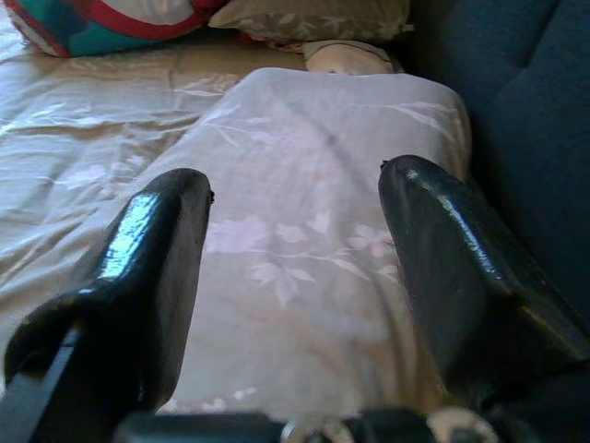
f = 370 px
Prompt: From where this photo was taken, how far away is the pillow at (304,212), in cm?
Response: 35.5 cm.

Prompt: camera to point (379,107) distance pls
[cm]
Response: 49.1 cm.

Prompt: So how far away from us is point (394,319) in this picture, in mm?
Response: 270 mm.

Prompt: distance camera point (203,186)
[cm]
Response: 9.4 cm.

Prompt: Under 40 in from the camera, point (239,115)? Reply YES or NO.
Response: YES.

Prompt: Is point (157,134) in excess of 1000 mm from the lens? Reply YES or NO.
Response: NO.

